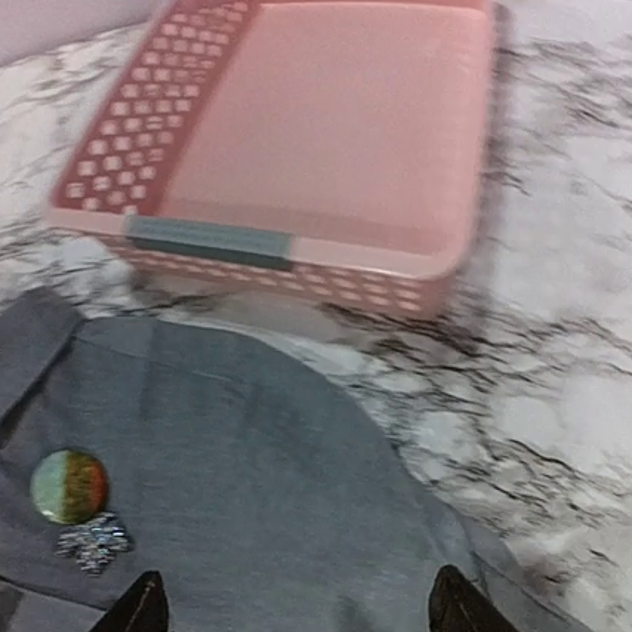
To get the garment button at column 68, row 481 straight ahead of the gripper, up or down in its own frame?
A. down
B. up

A. down

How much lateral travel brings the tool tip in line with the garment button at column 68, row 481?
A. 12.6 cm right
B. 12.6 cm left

B. 12.6 cm left

